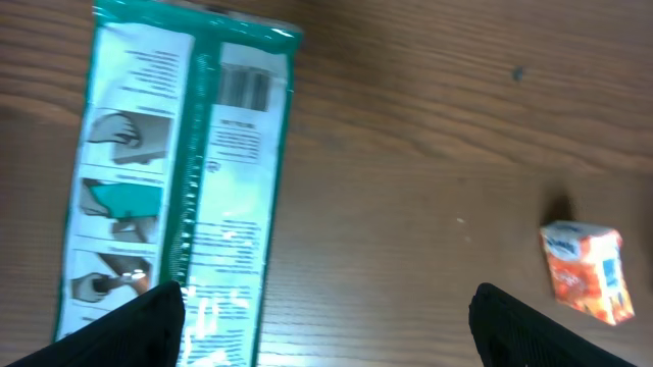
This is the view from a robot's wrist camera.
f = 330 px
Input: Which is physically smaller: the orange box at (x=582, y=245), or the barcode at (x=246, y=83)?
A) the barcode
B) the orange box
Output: A
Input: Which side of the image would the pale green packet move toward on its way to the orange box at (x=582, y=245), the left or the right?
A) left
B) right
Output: B
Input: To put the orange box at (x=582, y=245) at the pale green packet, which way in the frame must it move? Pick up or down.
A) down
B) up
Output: B
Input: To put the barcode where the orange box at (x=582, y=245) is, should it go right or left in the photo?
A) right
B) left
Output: A
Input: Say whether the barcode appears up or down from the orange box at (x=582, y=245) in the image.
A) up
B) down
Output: A
